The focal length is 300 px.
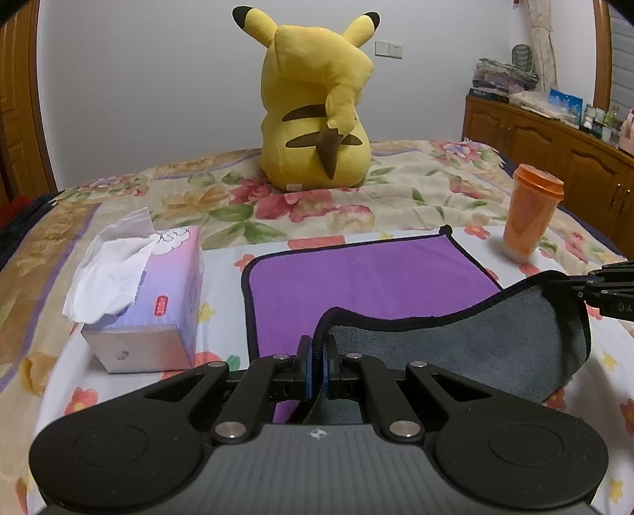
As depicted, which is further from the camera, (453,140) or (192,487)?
(453,140)

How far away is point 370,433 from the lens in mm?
59

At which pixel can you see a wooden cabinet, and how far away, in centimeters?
(555, 159), 100.6 centimeters

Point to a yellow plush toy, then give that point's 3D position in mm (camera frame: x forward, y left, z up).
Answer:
(317,115), at (503, 5, 301)

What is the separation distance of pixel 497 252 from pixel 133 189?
0.766 m

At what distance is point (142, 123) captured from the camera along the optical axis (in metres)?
1.159

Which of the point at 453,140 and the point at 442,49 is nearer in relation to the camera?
the point at 442,49

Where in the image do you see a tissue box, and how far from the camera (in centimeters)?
[159, 309], 19.8 centimeters

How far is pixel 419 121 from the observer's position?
5.124ft

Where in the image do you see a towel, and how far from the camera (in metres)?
[369, 277], 0.322 metres

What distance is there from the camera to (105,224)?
1.482ft

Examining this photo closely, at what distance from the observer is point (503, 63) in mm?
1122

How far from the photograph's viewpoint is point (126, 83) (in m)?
0.997

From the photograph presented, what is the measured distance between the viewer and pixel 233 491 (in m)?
0.040

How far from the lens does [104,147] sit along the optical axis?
115.2 cm

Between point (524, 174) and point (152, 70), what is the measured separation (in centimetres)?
156.0

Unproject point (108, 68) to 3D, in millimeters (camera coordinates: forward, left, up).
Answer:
(902, 1055, 1028)

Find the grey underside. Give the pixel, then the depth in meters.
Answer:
(476,337), 0.211 meters

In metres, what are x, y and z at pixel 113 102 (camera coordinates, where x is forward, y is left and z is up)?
(1.027, 1.052, 0.873)

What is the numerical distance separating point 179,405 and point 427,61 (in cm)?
191.3

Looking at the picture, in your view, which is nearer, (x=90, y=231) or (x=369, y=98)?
(x=90, y=231)

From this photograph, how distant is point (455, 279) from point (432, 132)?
1683mm
